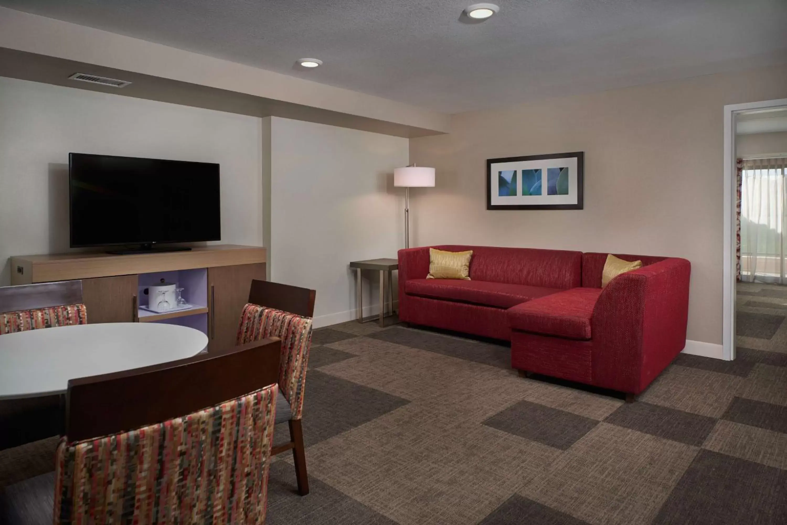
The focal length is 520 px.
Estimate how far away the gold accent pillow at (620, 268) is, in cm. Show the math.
Edges: (601, 284), (641, 261)
True size ≈ 37.4 cm
Size in pixels = sqrt((641 - 601)^2 + (284 - 261)^2) = 46 px
Depth = focal length * true size / size in pixels = 520 * 37.4 / 46 = 422.8 cm
